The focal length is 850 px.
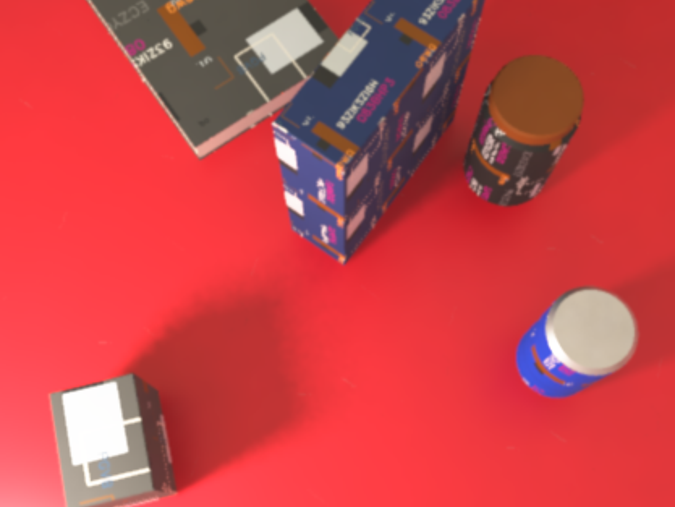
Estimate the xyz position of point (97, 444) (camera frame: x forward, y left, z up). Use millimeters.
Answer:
(622, 176, -141)

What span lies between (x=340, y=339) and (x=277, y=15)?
0.308 metres

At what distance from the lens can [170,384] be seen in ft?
2.380

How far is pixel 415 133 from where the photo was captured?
682 millimetres

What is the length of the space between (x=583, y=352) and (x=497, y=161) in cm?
17.3

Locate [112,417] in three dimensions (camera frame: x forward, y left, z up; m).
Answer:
(0.628, 0.167, -0.121)

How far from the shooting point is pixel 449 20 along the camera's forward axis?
58.7 centimetres

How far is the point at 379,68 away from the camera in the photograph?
577 millimetres

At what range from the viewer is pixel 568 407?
716mm

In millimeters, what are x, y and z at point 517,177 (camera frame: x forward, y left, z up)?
(703, -147, 62)

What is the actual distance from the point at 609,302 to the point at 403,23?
24.6 cm

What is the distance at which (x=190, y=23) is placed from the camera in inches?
31.52

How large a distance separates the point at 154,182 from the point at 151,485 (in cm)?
29.0

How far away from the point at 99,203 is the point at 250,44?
20.1 centimetres

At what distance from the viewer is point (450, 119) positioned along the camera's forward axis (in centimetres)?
78.1

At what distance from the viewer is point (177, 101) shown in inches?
30.57

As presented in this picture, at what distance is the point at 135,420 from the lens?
2.059 feet
